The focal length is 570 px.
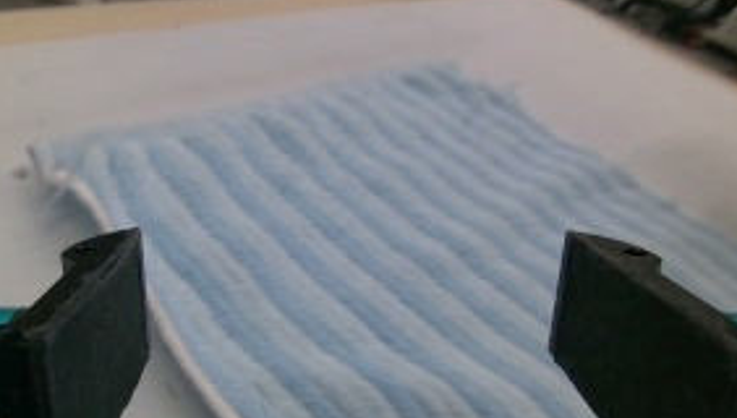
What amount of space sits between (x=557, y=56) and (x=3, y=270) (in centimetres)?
40.4

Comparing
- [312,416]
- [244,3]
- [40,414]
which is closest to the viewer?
[40,414]

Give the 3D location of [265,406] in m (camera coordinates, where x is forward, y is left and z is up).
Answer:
(0.152, 0.029, -0.054)

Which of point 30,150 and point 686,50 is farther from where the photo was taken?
point 686,50

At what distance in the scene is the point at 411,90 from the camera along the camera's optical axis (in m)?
0.333

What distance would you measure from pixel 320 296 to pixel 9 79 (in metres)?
0.168

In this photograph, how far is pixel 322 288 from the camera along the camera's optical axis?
0.192 m

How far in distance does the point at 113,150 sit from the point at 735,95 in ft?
1.595

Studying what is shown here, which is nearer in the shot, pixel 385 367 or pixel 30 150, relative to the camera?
pixel 385 367

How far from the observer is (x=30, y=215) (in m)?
0.176

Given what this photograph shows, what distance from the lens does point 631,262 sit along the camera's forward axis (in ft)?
0.302

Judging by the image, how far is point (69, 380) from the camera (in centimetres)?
6.4

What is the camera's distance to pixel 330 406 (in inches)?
6.24

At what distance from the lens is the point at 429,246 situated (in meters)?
0.228

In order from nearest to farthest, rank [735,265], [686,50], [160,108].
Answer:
1. [160,108]
2. [735,265]
3. [686,50]

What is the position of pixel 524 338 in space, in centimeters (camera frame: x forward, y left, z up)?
(20.5, -5.4, -4.5)

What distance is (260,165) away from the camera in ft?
0.773

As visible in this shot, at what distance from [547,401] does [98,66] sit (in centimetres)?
23.6

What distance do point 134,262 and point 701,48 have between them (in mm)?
3513

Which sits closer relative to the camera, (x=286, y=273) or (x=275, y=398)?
(x=275, y=398)

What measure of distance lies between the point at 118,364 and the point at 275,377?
8.4cm

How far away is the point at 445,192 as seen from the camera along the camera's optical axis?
26.2 centimetres

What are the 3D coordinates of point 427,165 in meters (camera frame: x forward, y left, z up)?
(0.276, -0.027, 0.020)
